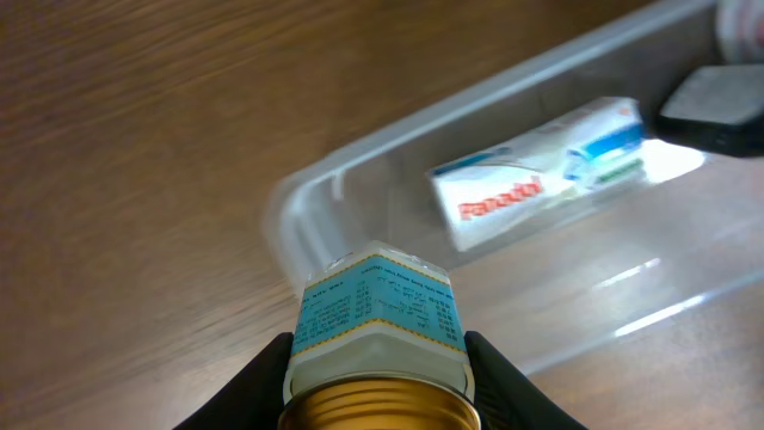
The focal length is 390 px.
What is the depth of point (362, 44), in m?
0.229
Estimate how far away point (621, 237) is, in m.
0.281
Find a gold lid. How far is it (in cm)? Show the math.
Pixel: (364, 400)
Edges: (290, 402), (468, 402)
Apparent size = 468 - 290 = 178 px
True size: about 3.5 cm
Depth = focal length * true size / apparent size = 390 * 3.5 / 178 = 7.7 cm
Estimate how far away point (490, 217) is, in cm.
22.7
